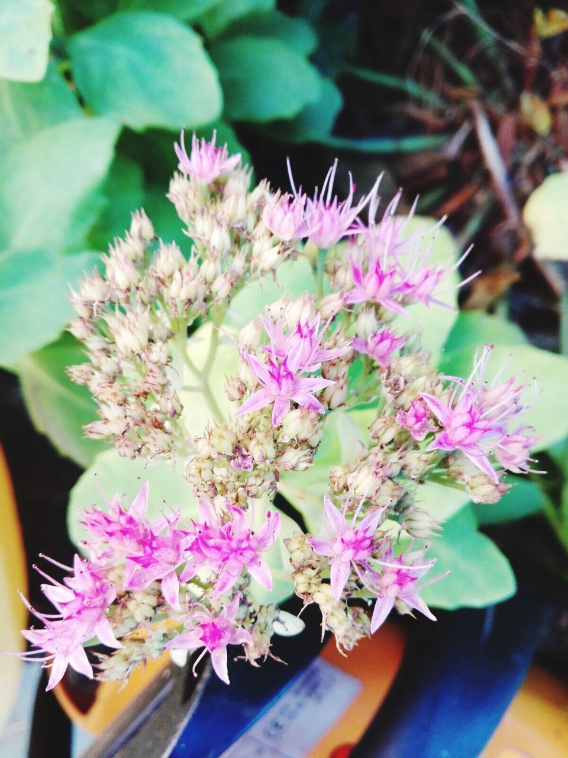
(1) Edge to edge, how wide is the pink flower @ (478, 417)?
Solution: 1.1cm
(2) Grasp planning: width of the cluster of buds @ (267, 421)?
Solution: 6.4cm
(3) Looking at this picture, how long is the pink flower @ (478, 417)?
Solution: 1.6cm
